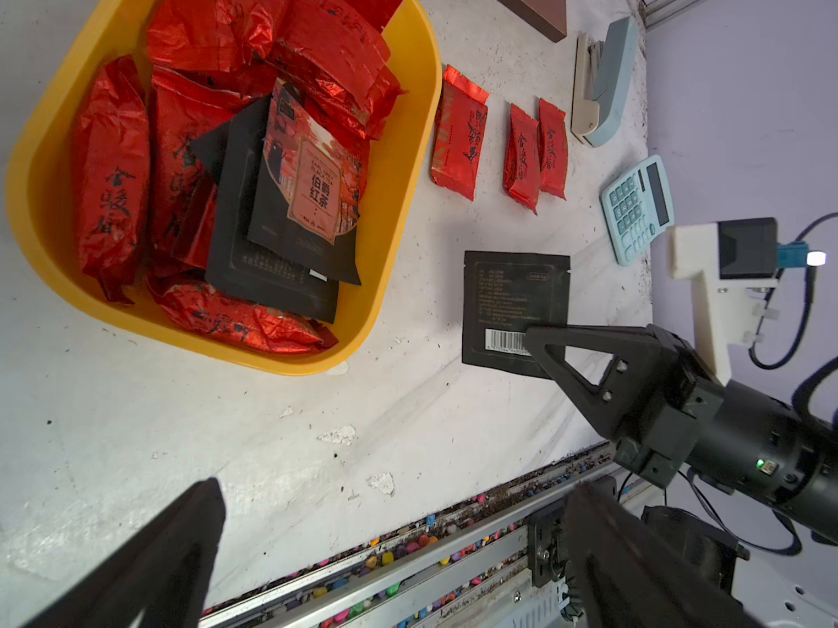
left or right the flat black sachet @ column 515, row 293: right
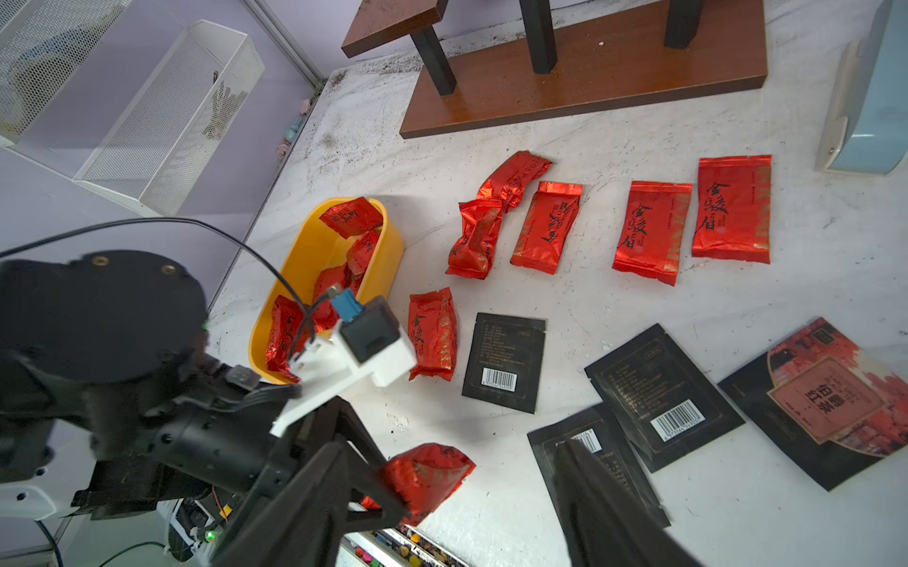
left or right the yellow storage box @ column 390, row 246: left
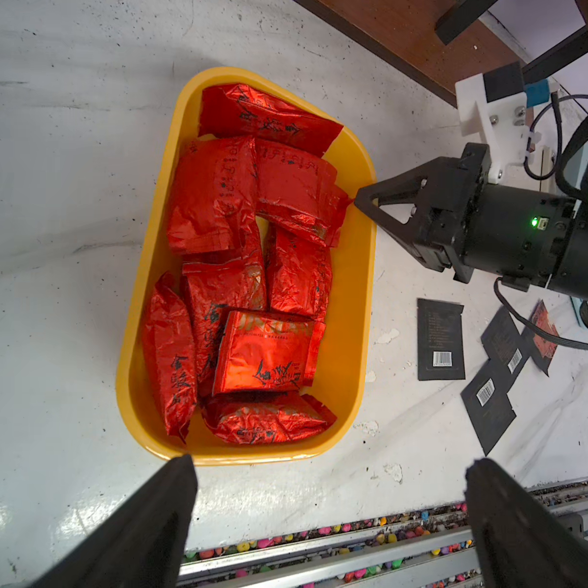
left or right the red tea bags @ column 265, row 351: left
